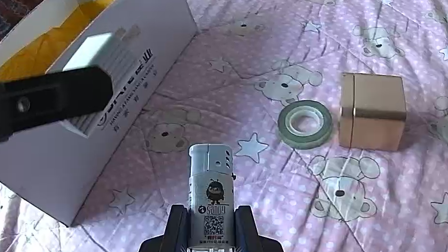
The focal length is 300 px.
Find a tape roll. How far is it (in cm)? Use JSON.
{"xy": [310, 109], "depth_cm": 25.4}
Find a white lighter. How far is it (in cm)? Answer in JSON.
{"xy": [210, 183], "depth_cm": 12.8}
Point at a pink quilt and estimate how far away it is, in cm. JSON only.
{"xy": [313, 17], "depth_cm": 34.3}
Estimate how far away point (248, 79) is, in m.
0.310
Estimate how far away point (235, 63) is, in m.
0.332
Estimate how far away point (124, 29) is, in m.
0.278
